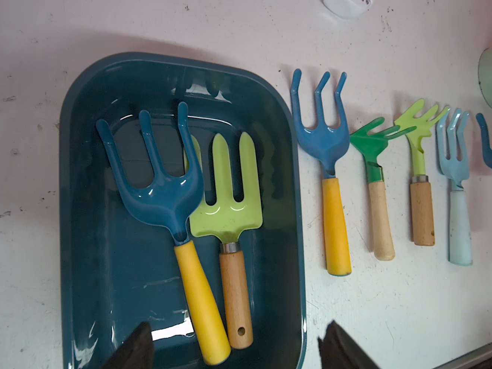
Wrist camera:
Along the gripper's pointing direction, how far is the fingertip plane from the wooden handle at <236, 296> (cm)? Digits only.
9.7
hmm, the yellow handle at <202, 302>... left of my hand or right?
left
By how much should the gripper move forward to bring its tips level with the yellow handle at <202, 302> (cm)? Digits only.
9.0
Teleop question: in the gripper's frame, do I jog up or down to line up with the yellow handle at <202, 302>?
down
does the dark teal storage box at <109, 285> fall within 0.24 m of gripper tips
Yes
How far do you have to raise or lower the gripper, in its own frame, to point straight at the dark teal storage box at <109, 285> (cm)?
6.6 down
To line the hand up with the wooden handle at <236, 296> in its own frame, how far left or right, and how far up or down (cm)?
0.1 right, then 8.6 down
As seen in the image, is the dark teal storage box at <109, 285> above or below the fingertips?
Above
